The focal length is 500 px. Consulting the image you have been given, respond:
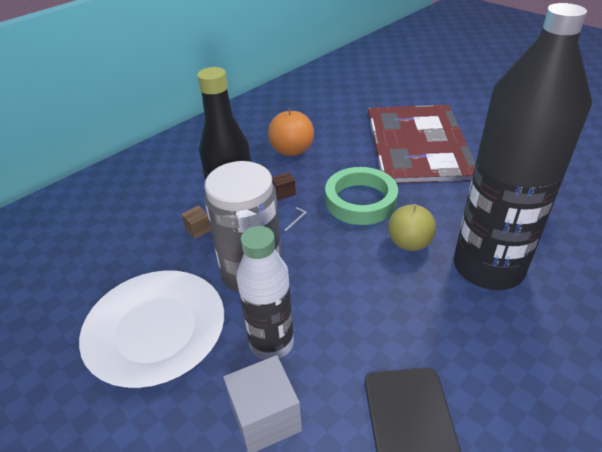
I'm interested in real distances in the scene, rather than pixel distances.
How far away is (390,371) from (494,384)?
0.343 feet

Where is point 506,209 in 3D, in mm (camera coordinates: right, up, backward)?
(213, 18, -522)

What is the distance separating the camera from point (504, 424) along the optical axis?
0.481 meters

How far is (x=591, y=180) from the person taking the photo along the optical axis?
2.461 feet

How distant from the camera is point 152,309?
596 millimetres

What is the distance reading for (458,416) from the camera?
1.603ft

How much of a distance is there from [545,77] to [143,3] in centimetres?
66.9

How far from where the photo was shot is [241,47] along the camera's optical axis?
1032 mm

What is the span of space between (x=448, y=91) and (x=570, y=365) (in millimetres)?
601

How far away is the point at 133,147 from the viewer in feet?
2.845

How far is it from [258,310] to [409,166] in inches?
15.58

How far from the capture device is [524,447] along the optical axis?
464mm

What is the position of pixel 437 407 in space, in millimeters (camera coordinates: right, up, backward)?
(132, -175, -488)

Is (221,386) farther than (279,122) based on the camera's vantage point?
No

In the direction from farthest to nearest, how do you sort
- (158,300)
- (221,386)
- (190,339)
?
(158,300)
(190,339)
(221,386)

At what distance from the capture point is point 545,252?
0.645 m

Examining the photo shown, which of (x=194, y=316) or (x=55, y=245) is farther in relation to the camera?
(x=55, y=245)
